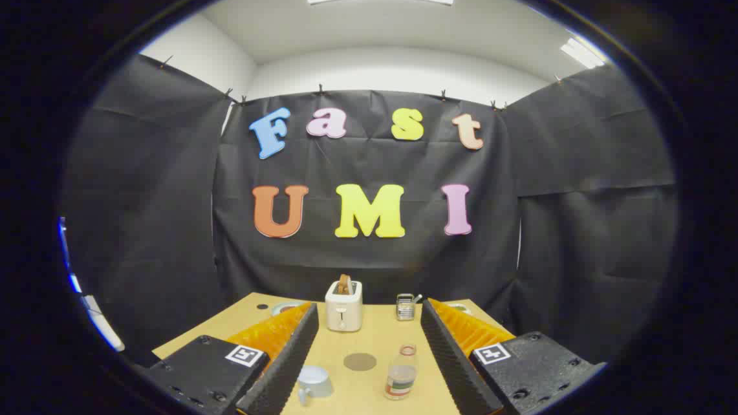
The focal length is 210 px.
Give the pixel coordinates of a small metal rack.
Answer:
[407, 306]

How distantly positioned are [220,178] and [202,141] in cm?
30.8

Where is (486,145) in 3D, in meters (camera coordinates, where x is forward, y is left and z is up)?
(1.126, -0.726, 0.454)

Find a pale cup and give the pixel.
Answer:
[314, 382]

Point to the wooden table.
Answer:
[375,396]

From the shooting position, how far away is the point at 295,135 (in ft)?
3.730

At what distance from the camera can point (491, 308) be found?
992 mm

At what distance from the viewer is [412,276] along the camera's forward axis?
100.5 cm

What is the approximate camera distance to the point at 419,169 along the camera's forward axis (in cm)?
111.4

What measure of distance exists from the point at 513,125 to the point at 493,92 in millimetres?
410

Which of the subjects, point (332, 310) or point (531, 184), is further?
point (531, 184)

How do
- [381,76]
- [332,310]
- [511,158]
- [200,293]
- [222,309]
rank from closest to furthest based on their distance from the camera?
[332,310] → [200,293] → [222,309] → [511,158] → [381,76]

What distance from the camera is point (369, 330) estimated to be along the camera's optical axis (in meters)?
0.641

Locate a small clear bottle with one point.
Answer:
(401, 372)

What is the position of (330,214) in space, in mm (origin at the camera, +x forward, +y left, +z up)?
(1061, 193, -42)

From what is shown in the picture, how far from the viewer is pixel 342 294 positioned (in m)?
0.695

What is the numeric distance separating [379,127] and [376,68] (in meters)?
0.639

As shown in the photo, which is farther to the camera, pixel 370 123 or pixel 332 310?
pixel 370 123

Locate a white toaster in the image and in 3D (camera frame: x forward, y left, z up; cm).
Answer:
(344, 306), at (63.1, 8.2, -37.4)

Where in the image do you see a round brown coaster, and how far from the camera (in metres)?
[360, 361], 0.452 metres

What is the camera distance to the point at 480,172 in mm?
1079

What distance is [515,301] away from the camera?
93.8 centimetres

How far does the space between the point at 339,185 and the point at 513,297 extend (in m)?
1.287
